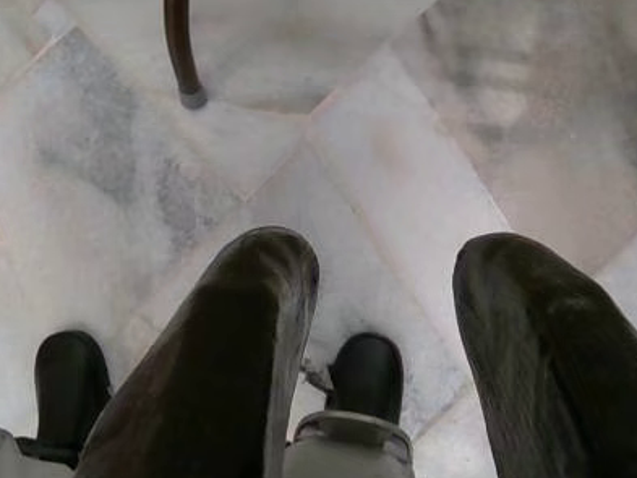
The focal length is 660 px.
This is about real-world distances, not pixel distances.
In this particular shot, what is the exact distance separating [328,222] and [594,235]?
26.7 centimetres

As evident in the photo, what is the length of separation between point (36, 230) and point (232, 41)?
0.286 metres

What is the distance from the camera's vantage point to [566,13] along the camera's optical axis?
25.02 inches

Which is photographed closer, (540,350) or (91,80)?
(540,350)

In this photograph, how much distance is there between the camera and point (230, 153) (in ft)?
2.218

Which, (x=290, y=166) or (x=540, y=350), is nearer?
(x=540, y=350)

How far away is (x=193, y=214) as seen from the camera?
2.230 ft

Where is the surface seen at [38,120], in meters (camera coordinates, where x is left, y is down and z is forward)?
(0.296, -0.126, 0.706)

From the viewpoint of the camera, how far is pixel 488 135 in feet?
2.117

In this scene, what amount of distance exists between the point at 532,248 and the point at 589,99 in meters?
0.615

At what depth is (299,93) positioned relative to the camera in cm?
66.9

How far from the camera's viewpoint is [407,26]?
25.84 inches

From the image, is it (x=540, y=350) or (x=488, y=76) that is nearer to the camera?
(x=540, y=350)

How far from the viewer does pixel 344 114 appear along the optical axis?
663 millimetres

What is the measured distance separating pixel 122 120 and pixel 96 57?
75mm

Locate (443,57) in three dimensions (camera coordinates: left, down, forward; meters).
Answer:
(-0.128, -0.186, 0.651)

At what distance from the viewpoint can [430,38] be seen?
2.143 ft

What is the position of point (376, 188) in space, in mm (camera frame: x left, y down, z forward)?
(-60, -51, 657)

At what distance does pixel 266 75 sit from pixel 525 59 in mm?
267

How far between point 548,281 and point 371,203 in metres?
0.584

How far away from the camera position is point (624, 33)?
0.629m
